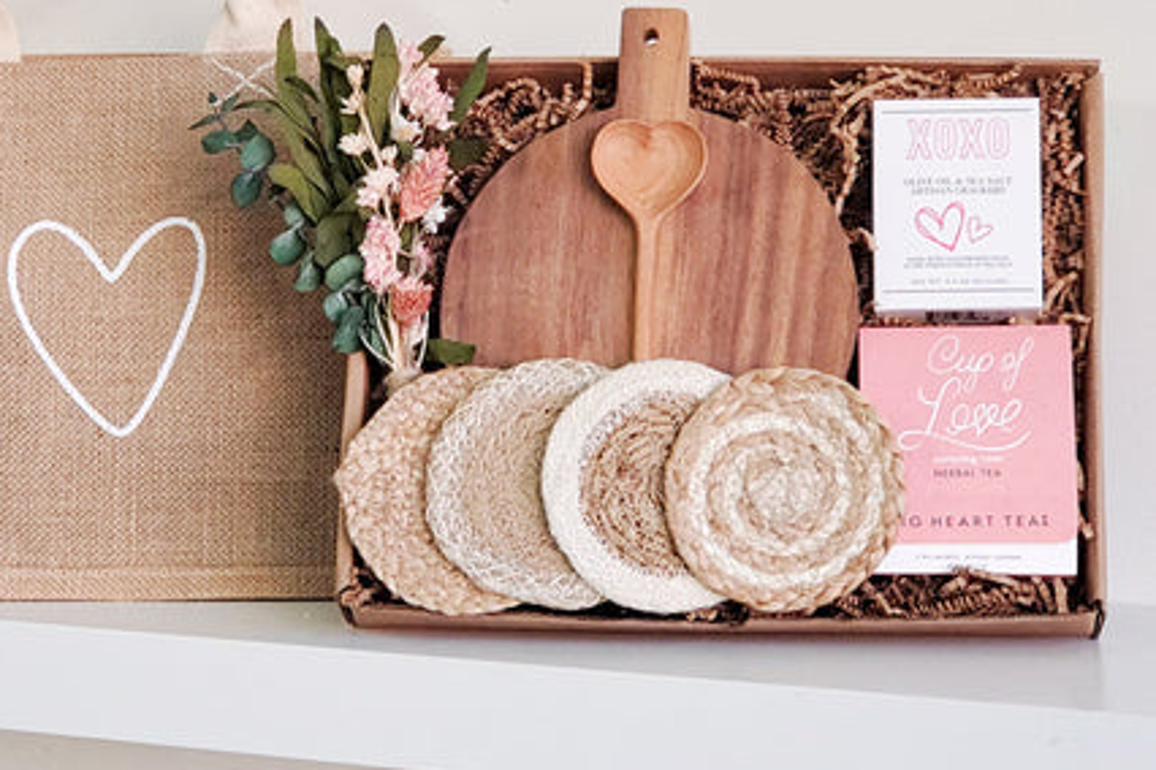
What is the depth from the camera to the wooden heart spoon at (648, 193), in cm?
78.3
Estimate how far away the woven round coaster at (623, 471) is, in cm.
71.8
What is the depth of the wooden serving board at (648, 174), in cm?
77.7
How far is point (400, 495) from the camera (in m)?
0.744
